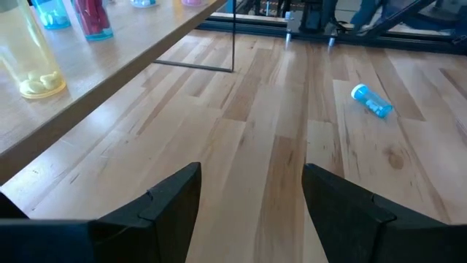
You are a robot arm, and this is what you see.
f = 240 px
To shove the pale yellow bottle at pixel (28,59) toward the middle of the image, which side of it do you press on, left or right? Return JSON.
=> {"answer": "left"}
In a depth map coloured red for near and blue for far, would the translucent blue bottle at pixel (60,22) be bluer than the pale yellow bottle at pixel (28,59)? Return JSON.
=> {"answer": "yes"}
Is less or more of the pale yellow bottle at pixel (28,59) found on the photo's left half than on its right half? Return JSON.
=> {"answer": "more"}
